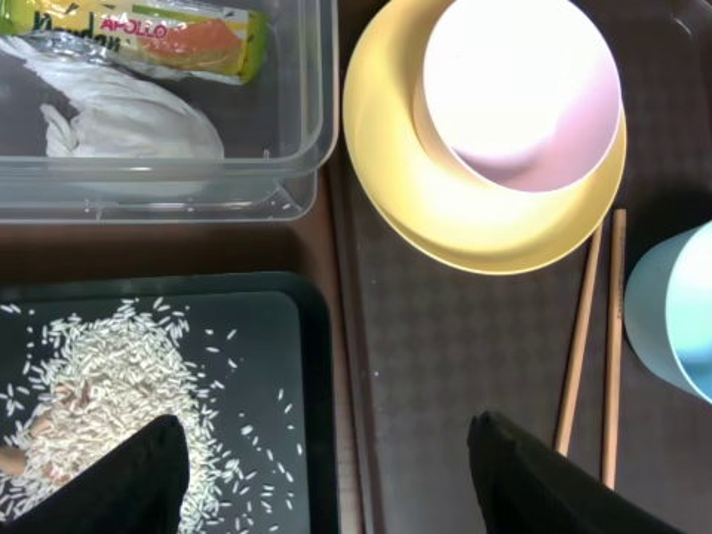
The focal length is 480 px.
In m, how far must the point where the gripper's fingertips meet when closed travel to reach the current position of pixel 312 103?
0.14

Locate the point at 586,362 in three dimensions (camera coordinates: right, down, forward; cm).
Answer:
(15.1, 6.3, 32.6)

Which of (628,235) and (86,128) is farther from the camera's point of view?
(628,235)

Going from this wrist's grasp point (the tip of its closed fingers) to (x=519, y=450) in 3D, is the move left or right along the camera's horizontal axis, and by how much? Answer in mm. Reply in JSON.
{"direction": "right", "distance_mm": 32}

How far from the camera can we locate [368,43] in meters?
0.28

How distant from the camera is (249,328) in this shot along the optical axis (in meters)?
0.27

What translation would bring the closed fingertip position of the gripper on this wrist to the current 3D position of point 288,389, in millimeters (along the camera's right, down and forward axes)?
(-32, 36, 180)

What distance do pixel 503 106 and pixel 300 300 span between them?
0.18m

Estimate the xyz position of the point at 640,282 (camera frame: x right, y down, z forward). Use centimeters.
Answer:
(18.2, 1.0, 32.1)

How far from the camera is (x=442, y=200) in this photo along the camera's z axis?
30.5 cm

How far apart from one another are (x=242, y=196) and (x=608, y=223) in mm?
244

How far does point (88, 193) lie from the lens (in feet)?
0.79

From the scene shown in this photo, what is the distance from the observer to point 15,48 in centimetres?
23.3

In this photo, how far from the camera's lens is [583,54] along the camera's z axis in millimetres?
302

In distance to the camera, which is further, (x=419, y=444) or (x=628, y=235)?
(x=628, y=235)

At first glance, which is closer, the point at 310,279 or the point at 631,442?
the point at 310,279

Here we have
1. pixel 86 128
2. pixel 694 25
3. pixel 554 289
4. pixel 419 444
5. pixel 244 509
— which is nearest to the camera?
pixel 86 128

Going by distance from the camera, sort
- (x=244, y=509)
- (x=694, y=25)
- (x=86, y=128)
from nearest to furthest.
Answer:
(x=86, y=128)
(x=244, y=509)
(x=694, y=25)

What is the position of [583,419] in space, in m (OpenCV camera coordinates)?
(0.148, 0.099, 0.323)

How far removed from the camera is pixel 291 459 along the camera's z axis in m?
0.27

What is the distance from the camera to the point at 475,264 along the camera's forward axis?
0.30 m

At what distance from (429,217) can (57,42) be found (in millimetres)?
225

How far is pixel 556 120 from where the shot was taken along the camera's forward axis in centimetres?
32.3

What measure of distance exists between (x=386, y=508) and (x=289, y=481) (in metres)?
0.06

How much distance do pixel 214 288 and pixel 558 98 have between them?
0.25 metres

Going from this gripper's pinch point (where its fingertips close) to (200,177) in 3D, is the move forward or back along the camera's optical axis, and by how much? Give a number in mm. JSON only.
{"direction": "forward", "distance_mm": 89}

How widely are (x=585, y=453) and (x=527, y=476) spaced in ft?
0.97
